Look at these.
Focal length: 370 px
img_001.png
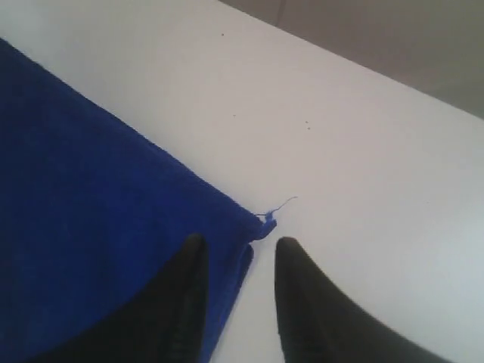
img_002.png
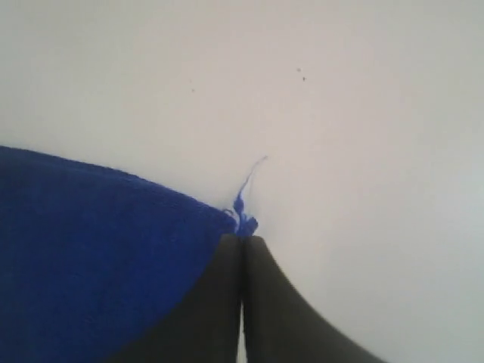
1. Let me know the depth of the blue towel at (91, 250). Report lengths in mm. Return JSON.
{"value_mm": 182}
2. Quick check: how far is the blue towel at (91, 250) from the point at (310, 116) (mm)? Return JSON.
{"value_mm": 129}
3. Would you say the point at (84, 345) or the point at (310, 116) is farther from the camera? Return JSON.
{"value": "point at (310, 116)"}
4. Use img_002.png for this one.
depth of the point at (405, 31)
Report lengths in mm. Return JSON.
{"value_mm": 208}
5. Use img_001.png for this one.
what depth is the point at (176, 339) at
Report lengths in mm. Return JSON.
{"value_mm": 67}
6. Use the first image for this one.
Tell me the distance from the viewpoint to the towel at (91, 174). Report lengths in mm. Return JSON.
{"value_mm": 272}
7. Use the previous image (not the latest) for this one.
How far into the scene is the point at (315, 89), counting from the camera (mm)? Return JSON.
{"value_mm": 333}
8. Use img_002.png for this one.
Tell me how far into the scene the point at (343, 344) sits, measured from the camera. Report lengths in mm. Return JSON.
{"value_mm": 64}
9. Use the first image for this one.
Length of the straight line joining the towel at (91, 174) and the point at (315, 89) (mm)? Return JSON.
{"value_mm": 199}
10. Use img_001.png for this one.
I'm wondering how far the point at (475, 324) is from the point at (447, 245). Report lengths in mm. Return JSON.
{"value_mm": 53}
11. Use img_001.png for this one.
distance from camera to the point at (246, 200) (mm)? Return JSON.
{"value_mm": 275}
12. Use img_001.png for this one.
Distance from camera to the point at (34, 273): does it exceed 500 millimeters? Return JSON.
{"value": false}
